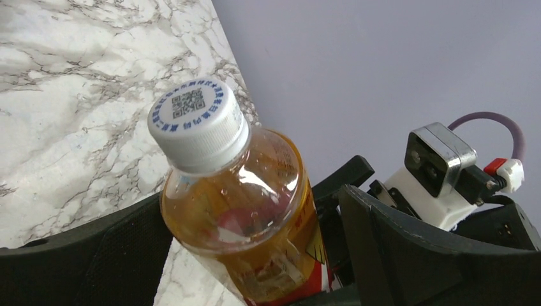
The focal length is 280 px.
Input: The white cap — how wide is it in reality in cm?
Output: 2.8 centimeters
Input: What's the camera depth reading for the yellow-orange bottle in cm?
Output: 10.1 centimeters
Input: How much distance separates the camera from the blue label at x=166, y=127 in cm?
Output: 8.3 centimeters
